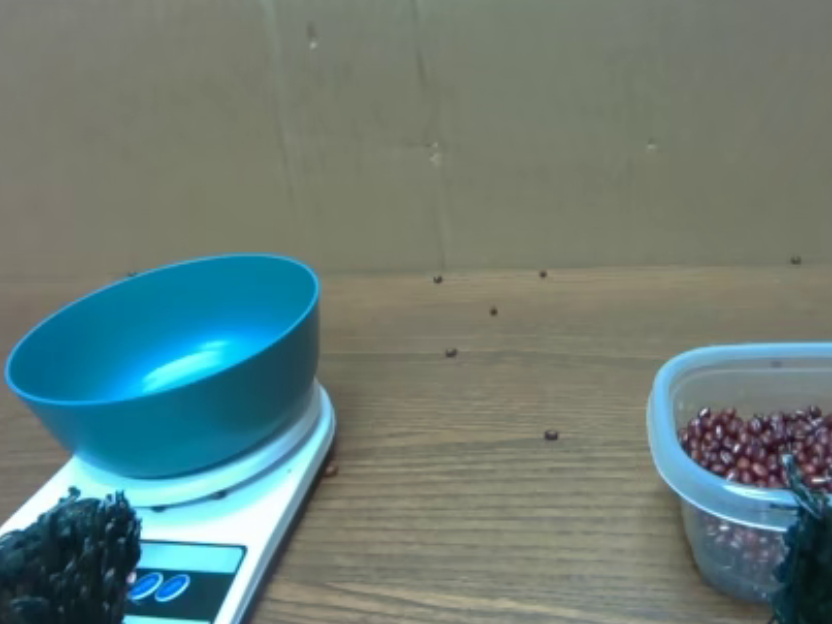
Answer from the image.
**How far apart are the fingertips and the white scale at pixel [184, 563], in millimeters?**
276 millimeters

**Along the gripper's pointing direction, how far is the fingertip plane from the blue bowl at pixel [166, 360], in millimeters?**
308 millimeters

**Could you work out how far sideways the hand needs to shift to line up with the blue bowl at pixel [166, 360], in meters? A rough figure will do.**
left by 0.20 meters

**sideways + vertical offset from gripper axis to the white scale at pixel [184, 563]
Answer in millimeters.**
left by 135 millimeters; down by 179 millimeters

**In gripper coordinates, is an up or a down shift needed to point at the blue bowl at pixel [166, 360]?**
down

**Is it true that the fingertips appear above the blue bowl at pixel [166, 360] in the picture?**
no

